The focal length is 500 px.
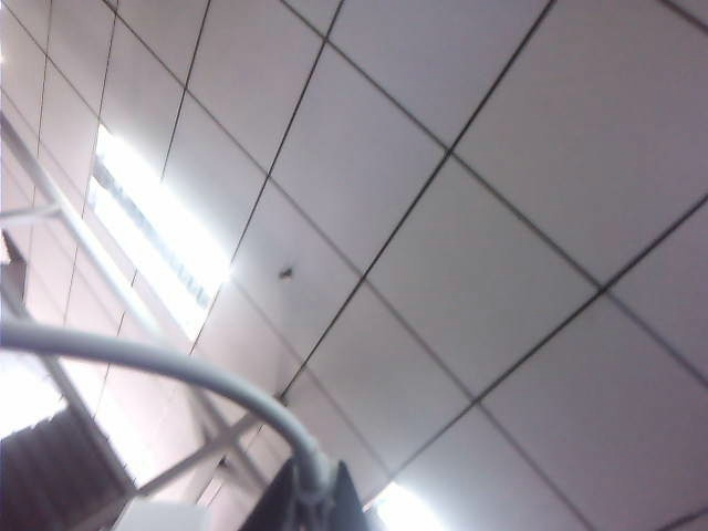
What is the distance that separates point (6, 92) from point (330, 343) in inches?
106.94

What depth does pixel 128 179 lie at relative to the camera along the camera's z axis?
2486mm

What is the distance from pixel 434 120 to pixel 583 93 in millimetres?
405

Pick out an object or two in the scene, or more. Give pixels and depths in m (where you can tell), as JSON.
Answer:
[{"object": "Type-C charging cable", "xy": [166, 361]}, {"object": "ceiling panels", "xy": [466, 221], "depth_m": 1.462}]

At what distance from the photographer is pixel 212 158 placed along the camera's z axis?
6.797 feet

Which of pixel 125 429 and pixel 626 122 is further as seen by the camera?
pixel 125 429

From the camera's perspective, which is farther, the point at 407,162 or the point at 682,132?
the point at 407,162

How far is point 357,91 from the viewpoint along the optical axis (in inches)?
61.91

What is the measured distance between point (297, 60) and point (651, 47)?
1.056 meters

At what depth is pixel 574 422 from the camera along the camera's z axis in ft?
4.640

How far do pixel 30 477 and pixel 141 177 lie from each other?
1369 millimetres

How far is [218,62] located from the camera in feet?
6.254

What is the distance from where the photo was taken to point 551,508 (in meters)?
1.528

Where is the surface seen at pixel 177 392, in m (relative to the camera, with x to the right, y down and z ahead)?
(-0.962, 0.648, 2.609)

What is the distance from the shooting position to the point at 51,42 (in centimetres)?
260.2

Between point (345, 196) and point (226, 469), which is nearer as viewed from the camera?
point (345, 196)

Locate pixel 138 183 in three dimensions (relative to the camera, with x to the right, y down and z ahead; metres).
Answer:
(-1.090, -0.407, 2.447)

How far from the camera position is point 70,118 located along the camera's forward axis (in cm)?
267.0
